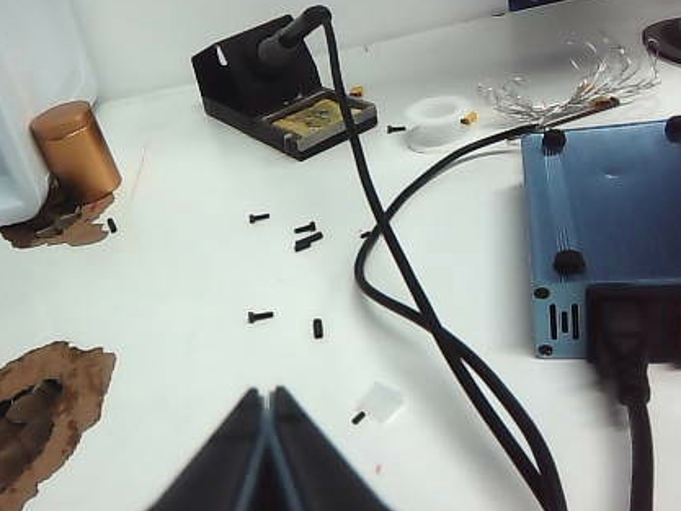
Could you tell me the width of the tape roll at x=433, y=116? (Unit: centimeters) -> 3.6 centimeters
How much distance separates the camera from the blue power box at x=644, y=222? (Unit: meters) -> 0.328 meters
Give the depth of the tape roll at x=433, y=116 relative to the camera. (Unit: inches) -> 20.1 inches
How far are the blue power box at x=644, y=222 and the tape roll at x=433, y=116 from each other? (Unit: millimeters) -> 202 millimeters
